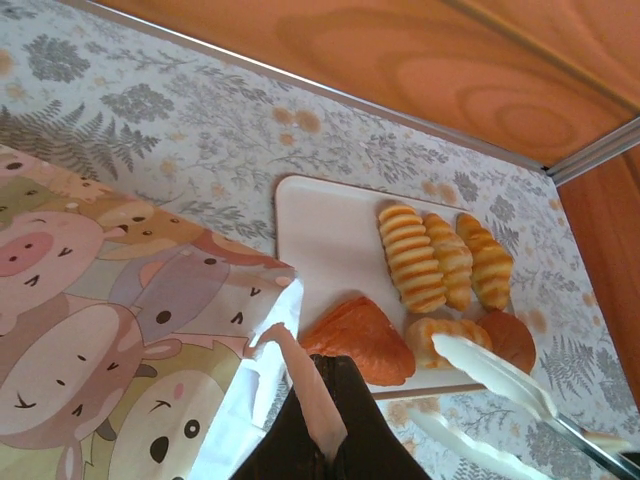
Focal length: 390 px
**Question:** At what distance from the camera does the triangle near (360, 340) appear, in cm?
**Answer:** about 39.8 centimeters

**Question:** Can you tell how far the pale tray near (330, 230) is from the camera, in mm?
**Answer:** about 493 millimeters

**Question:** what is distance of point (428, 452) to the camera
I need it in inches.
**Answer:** about 17.1 inches

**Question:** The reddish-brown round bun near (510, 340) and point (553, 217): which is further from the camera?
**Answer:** point (553, 217)

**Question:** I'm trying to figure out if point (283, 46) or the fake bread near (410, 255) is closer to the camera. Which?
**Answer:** the fake bread near (410, 255)

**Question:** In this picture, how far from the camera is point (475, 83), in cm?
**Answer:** about 66.0 centimeters

